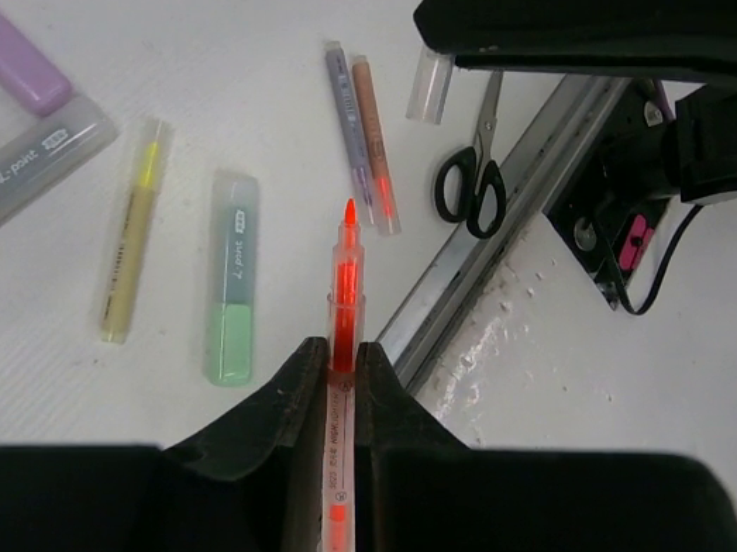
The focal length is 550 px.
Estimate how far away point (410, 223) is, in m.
0.380
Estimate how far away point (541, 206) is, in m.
0.444
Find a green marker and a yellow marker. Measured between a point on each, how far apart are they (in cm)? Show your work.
Green marker: pixel (236, 202), depth ≈ 30.6 cm
Yellow marker: pixel (158, 133), depth ≈ 29.2 cm
Gap across the image ≈ 5.2 cm
Depth gap = 30.6 - 29.2 = 1.4 cm
Straight-line distance = √(gap across the image² + depth gap²) = √(5.2² + 1.4²) = 5.4 cm
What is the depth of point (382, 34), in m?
0.375
